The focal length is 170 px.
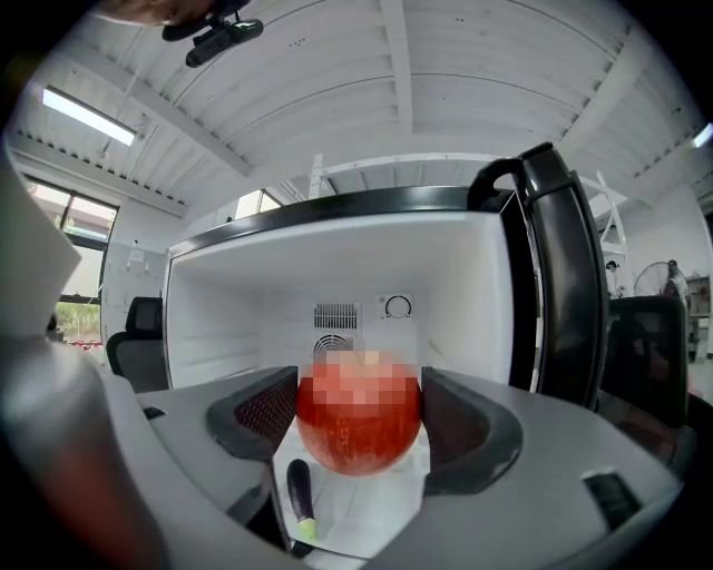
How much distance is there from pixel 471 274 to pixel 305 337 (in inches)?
12.14

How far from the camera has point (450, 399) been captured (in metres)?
0.057

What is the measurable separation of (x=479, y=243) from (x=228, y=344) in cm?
38.3

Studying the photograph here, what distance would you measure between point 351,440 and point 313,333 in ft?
0.896

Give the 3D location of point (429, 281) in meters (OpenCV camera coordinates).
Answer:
(0.109, -0.006, 0.243)

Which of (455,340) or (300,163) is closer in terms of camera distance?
(455,340)

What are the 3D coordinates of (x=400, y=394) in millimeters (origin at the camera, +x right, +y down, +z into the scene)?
(22, 57, 77)

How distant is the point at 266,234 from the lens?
12.6cm

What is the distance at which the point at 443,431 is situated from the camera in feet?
0.185

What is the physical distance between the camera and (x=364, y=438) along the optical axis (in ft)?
0.210

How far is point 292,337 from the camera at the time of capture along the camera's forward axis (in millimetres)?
333

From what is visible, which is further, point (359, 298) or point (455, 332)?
point (359, 298)

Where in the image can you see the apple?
[358,410]

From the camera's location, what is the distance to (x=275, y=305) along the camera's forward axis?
0.350 m

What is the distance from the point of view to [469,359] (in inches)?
4.49

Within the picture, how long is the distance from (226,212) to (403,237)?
13.750 feet

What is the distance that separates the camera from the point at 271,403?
0.060 metres

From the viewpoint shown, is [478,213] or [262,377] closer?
[262,377]
